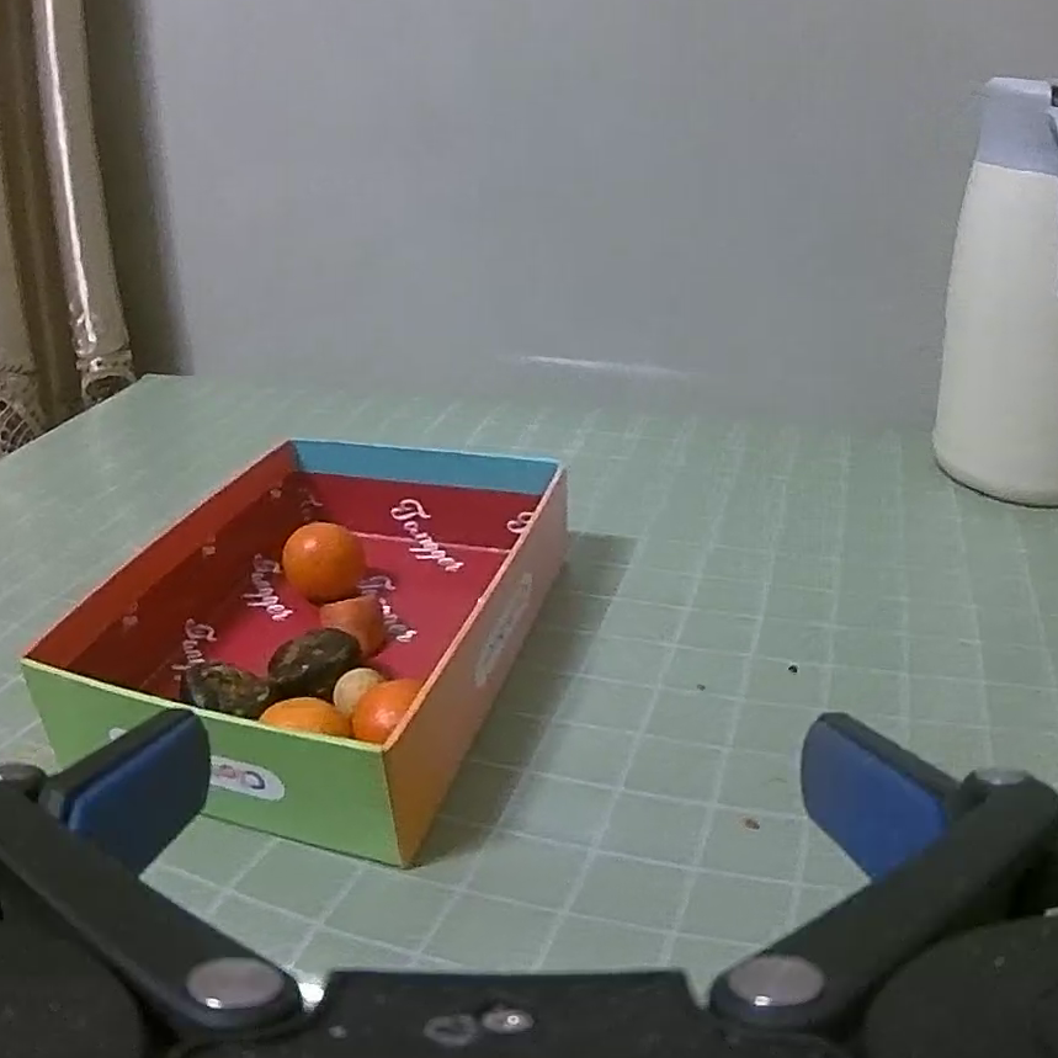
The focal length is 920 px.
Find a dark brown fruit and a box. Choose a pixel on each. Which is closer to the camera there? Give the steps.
Dark brown fruit: pixel (308, 664), depth ≈ 37.8 cm
Box: pixel (466, 536), depth ≈ 51.8 cm
Comparison: 37.8 < 51.8
Answer: dark brown fruit
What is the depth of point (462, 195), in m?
0.739
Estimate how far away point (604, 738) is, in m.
0.371
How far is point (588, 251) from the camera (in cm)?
72.0
